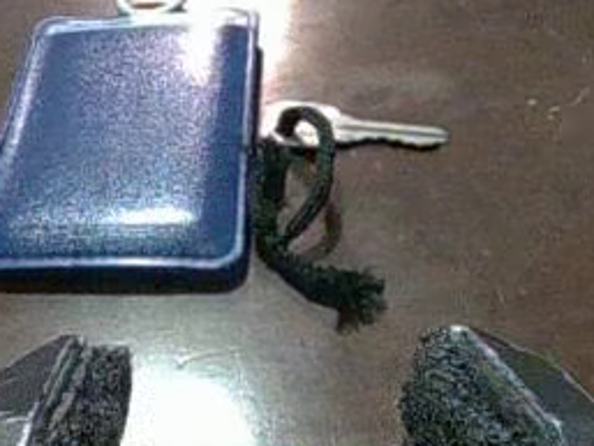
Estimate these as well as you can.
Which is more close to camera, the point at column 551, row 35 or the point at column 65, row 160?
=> point at column 65, row 160
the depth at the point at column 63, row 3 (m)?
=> 0.306
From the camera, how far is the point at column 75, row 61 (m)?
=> 0.269
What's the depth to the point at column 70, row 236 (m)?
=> 0.225
